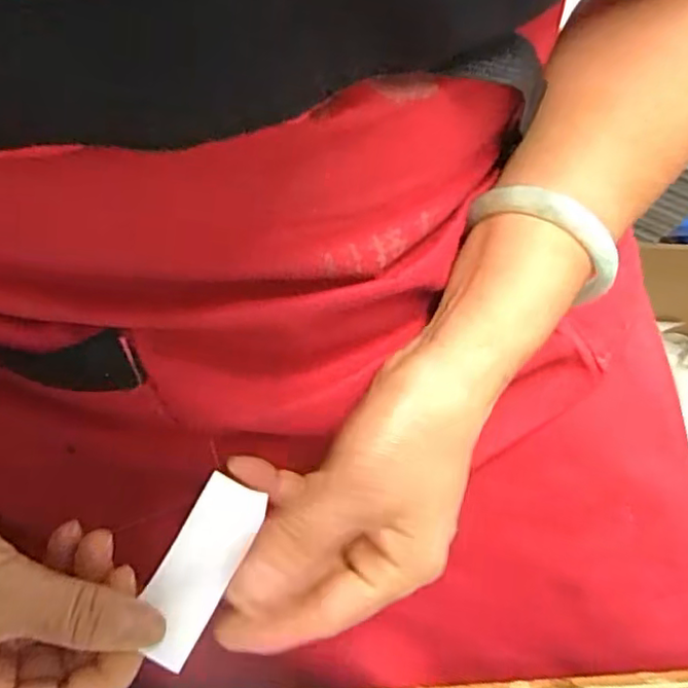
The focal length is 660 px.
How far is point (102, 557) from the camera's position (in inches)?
10.22

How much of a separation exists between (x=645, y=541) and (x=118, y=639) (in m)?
0.289

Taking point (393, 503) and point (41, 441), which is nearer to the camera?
point (393, 503)

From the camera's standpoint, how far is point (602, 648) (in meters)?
0.373

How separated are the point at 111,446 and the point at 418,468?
0.167 meters

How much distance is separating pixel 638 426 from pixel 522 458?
3.08 inches

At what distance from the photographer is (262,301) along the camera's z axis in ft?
0.814

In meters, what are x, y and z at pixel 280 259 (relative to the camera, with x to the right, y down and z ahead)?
(-0.024, -0.031, 0.243)

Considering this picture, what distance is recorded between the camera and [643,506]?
14.74 inches

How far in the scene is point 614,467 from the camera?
1.203ft

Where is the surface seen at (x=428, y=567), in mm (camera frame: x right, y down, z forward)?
(32, 84, 248)

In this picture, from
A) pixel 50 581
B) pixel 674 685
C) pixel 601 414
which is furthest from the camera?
pixel 601 414

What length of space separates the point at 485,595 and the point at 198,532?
0.626 ft

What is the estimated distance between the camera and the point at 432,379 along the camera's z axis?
0.814 feet

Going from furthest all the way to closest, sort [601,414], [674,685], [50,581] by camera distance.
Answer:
1. [601,414]
2. [674,685]
3. [50,581]

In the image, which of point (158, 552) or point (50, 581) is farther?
point (158, 552)

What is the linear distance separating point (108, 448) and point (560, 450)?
236 mm

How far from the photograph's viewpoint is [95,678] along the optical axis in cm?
24.2

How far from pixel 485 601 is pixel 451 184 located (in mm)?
240

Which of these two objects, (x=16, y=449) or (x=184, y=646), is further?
(x=16, y=449)

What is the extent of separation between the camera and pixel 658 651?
377mm

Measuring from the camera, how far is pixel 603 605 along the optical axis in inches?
14.61

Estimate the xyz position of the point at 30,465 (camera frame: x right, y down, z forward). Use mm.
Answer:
(-151, 58, 315)
